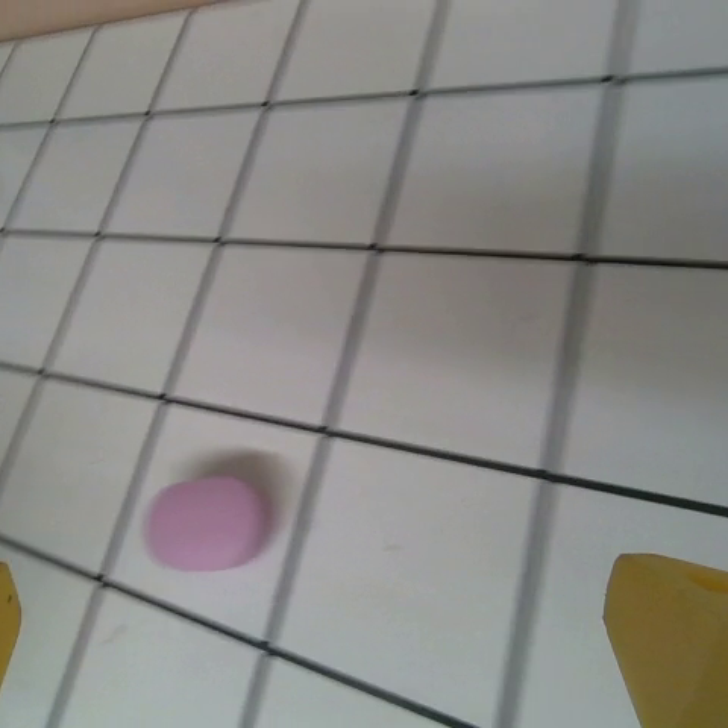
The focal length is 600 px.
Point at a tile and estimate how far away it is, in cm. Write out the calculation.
Pixel: (460, 342)
Endpoints: (364, 333), (553, 366)
Size in the image = √((553 - 364)² + (366 - 333)²) = 192 px
True size ≈ 8.9 cm
Depth = focal length · true size / size in the image = 600 · 8.9 / 192 = 27.8 cm
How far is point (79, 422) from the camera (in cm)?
35.2
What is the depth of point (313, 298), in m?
0.318
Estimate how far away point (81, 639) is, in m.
0.301
